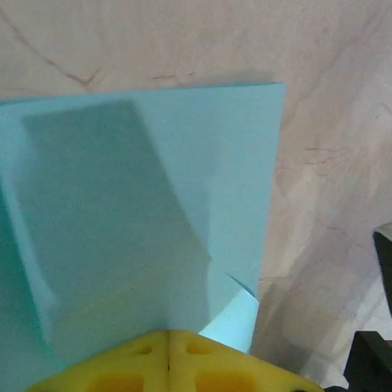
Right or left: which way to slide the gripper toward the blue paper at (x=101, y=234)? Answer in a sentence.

The side of the gripper that the blue paper at (x=101, y=234) is on is the left.

